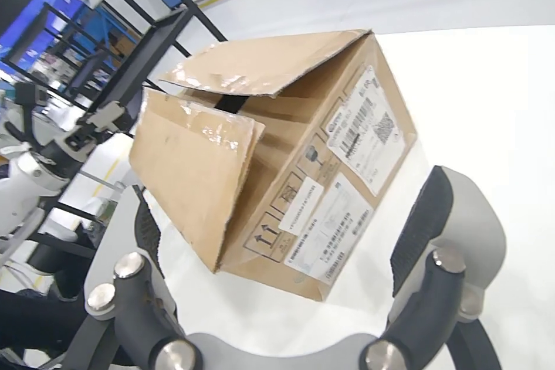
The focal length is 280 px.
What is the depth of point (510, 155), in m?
0.276
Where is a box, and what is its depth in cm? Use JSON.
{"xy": [272, 190], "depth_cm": 22.4}
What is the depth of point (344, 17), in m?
1.722
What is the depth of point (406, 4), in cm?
144.1
